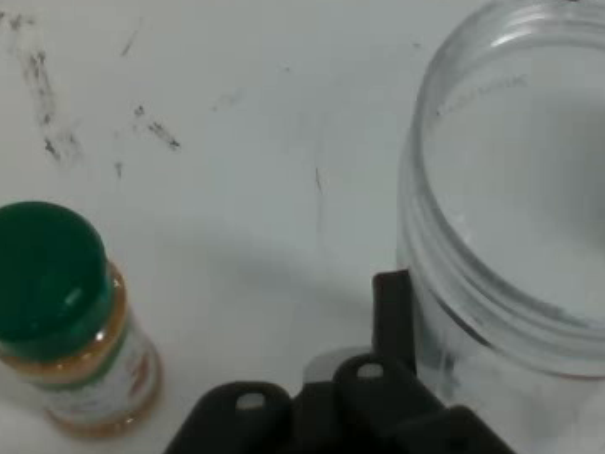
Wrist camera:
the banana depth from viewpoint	banana not found
